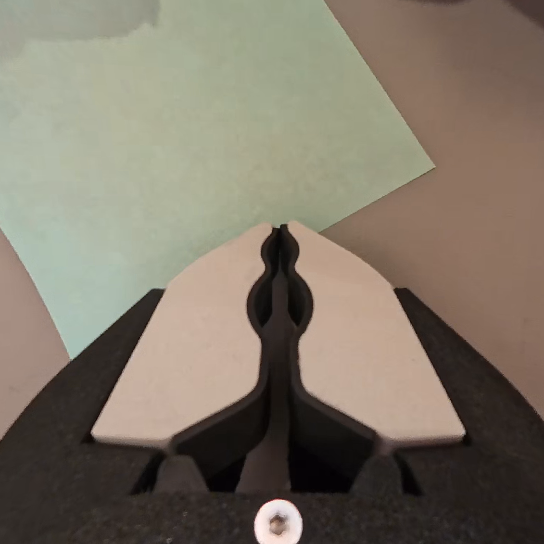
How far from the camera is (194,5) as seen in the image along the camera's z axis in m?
0.160

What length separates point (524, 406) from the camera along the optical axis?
0.067 metres

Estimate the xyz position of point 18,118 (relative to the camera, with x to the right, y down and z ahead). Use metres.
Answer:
(-0.105, -0.064, 0.162)

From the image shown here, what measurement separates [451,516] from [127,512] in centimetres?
4.2

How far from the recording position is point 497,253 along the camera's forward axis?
5.45 inches

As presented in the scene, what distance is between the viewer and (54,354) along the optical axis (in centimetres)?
15.0

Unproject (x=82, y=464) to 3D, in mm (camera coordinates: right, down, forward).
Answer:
(-29, 29, 62)

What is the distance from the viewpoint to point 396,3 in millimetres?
152

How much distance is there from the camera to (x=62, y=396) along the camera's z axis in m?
0.072

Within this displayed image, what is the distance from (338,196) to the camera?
5.76 inches

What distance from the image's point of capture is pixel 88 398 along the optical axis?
0.071 metres

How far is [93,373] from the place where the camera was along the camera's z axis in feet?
0.248

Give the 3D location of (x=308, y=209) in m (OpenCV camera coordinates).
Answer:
(0.014, -0.024, 0.147)
